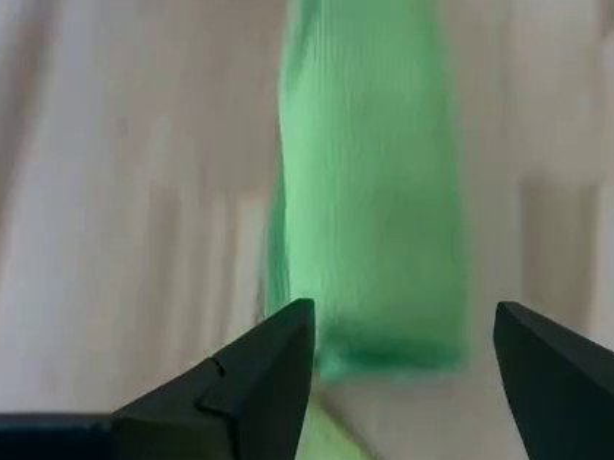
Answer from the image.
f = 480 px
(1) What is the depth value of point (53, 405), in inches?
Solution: 6 inches
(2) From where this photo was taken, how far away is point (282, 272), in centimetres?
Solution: 16 centimetres
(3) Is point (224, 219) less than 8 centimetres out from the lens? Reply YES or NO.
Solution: NO
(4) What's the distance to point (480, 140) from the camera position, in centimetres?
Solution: 17 centimetres
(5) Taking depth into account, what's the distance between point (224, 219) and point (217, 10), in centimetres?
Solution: 8 centimetres
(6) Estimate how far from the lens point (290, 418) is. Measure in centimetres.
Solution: 8 centimetres
